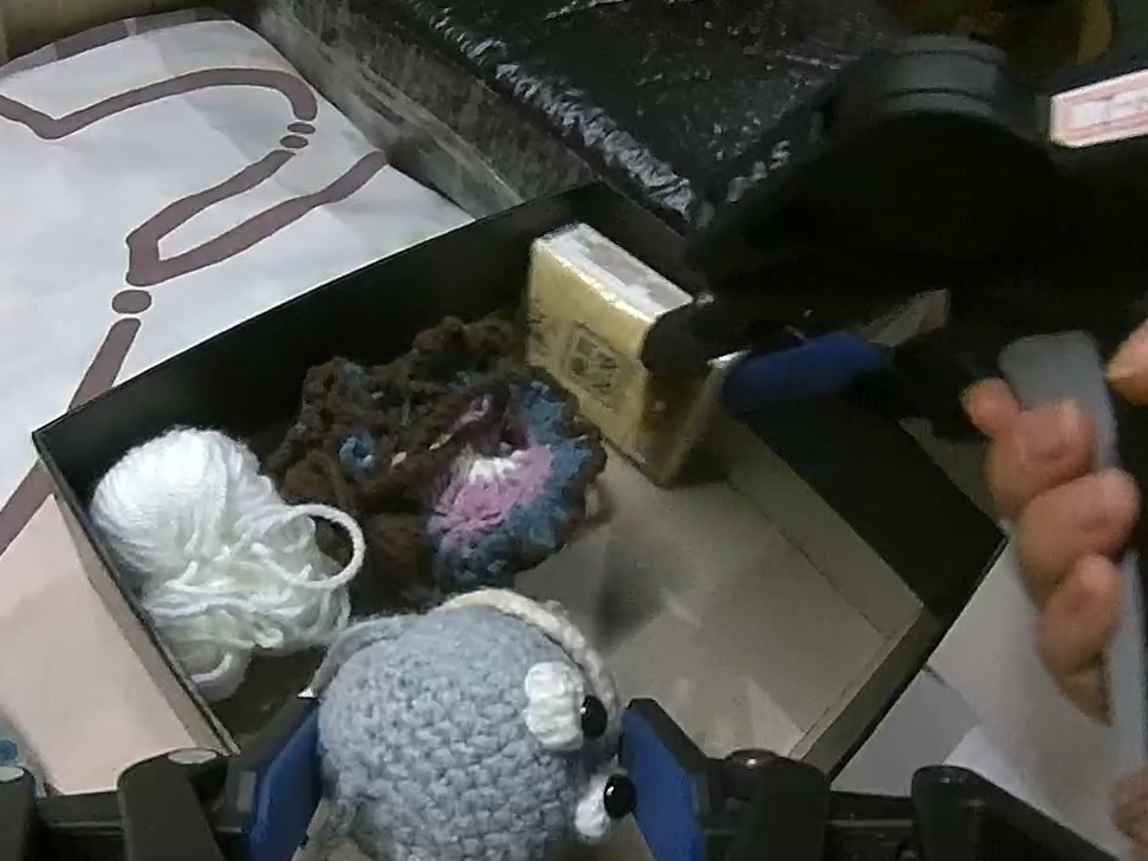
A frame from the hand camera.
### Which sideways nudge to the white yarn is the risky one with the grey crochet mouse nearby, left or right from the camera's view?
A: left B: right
B

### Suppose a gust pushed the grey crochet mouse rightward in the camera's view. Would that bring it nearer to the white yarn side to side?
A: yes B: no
B

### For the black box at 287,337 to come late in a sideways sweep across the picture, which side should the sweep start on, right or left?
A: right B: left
A

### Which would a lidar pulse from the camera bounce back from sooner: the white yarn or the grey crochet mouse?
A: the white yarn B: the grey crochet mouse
B

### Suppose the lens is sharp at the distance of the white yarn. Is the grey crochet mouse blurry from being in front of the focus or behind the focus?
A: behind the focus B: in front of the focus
B

